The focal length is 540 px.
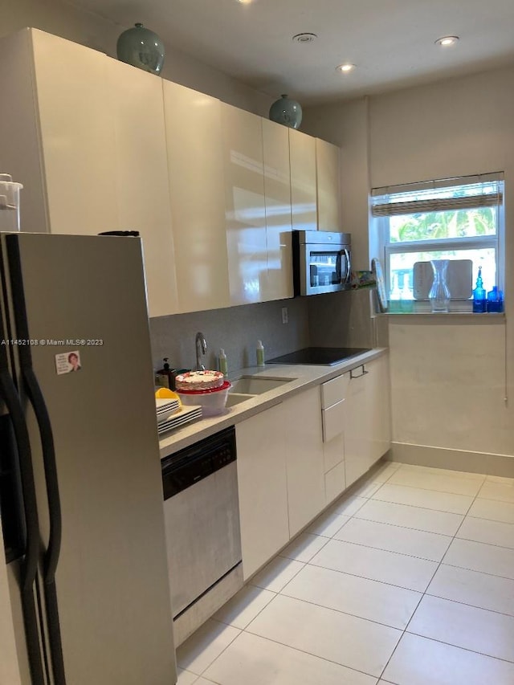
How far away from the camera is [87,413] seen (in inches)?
59.9

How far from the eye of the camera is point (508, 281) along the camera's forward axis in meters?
3.49

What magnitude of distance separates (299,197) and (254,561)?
6.80 ft

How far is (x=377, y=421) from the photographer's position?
3766 mm

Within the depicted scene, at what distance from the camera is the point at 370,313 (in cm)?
394

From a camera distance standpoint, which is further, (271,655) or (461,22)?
(461,22)

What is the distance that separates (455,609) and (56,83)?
8.40 feet

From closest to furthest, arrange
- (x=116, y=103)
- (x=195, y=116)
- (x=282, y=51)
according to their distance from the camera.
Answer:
(x=116, y=103), (x=195, y=116), (x=282, y=51)

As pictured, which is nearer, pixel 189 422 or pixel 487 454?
pixel 189 422

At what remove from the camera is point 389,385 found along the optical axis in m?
3.98

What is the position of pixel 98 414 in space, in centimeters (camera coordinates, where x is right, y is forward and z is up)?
(-45, 156, -21)

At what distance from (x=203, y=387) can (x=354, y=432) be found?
4.79 feet

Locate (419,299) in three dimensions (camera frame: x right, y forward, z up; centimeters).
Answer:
(115, 385, 31)

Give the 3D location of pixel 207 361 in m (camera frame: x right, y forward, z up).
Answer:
(-0.28, 3.05, -0.11)

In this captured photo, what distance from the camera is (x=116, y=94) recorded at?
2033mm

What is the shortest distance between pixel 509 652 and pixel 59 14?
3028 mm

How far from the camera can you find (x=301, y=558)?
110 inches

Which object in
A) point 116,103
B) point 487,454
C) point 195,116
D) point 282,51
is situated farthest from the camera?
point 487,454

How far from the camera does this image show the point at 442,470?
3857mm

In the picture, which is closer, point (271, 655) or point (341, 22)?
point (271, 655)

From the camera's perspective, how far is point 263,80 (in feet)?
10.8

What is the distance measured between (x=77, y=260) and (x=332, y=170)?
8.70ft

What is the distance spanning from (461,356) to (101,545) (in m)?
2.85
